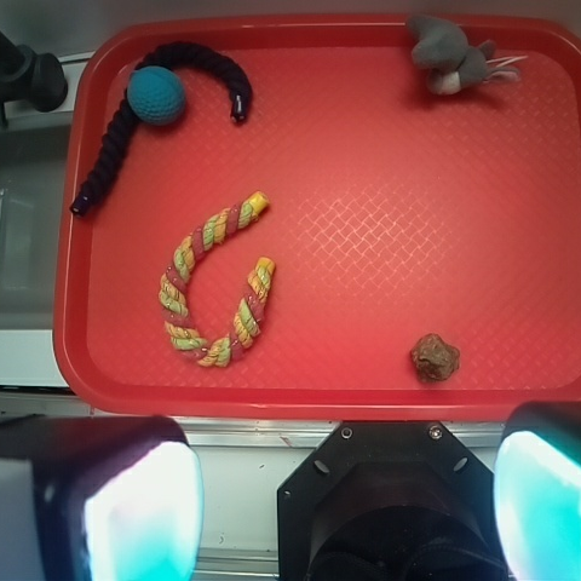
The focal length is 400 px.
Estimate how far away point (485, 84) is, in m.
0.308
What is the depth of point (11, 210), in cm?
32.8
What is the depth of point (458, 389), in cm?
28.5
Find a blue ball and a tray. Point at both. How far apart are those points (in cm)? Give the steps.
Blue ball: at (156, 91), depth: about 28.3 cm
Tray: at (458, 217), depth: about 29.8 cm
Gap across the image: about 24.1 cm
Depth gap = 29.8 - 28.3 = 1.5 cm
Total distance = sqrt(gap across the image^2 + depth gap^2) = sqrt(24.1^2 + 1.5^2) = 24.1 cm
